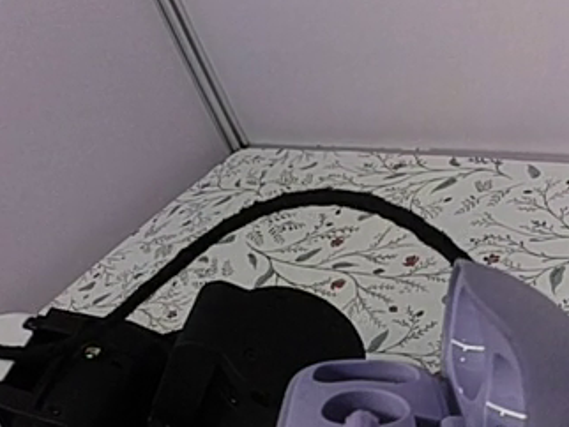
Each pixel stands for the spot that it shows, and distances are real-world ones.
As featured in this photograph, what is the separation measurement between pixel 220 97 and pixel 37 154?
33.2cm

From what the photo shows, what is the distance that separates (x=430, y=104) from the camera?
706 millimetres

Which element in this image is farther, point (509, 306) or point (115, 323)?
point (115, 323)

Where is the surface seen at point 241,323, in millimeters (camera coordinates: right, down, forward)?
(-16, 41, 221)

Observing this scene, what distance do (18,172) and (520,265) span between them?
711 mm

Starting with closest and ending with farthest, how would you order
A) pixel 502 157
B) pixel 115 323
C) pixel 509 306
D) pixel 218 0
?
pixel 509 306 < pixel 115 323 < pixel 502 157 < pixel 218 0

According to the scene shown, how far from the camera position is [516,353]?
0.226ft

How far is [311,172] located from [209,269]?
20.8cm

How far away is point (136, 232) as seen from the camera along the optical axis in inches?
35.78

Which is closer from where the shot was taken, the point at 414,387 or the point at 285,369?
the point at 414,387

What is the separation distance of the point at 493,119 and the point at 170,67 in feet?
1.869

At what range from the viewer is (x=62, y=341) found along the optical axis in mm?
275

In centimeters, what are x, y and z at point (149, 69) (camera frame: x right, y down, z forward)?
(-22.7, -23.6, 96.5)

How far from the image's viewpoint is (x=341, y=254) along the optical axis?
2.031 ft

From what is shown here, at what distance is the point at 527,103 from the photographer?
1.975ft

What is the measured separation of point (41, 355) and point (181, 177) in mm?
774

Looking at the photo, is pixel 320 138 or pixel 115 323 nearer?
pixel 115 323

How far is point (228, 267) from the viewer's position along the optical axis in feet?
2.297

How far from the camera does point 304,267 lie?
24.82 inches

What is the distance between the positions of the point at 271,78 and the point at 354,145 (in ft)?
0.554

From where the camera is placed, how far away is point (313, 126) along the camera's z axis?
0.890 m

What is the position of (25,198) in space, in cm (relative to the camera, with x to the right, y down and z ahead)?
(-39.3, -2.0, 85.9)

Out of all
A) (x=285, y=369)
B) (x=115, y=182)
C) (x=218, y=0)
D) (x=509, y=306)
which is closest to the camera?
(x=509, y=306)
